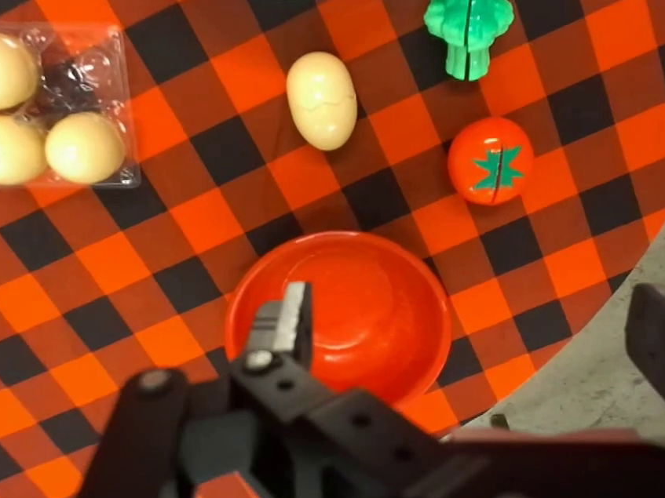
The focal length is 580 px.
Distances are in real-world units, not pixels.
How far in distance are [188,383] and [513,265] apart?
38.3 centimetres

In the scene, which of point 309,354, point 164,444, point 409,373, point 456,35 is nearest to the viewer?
point 164,444

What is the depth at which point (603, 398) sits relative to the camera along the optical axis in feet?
4.95

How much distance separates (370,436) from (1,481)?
563mm

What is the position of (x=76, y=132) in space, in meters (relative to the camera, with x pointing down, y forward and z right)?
(-0.072, 0.364, -0.158)

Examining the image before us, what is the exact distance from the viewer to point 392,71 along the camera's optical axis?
39.3cm

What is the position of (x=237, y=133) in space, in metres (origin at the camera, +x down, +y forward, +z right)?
(-0.082, 0.410, -0.067)

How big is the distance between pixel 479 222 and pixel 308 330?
0.33 meters

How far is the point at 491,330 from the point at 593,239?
11.0cm

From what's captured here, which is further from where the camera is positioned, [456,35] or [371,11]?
[371,11]

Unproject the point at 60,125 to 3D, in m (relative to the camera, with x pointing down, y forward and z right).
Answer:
(-0.078, 0.369, -0.170)

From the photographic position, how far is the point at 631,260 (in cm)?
45.3

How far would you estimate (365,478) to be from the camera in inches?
3.27

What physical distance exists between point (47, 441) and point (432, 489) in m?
0.53

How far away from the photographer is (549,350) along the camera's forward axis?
0.48m

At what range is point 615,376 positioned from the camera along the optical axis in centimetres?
148.2

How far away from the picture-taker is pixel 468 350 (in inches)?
19.03

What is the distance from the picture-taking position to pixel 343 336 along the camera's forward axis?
18.66 inches

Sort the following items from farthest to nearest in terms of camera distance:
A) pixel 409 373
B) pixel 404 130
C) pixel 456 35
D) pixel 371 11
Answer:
1. pixel 409 373
2. pixel 404 130
3. pixel 371 11
4. pixel 456 35

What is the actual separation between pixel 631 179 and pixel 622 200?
0.057 feet

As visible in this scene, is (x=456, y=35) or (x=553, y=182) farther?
(x=553, y=182)

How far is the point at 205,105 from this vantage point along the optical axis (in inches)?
15.85

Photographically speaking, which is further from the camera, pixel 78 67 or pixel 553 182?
pixel 553 182
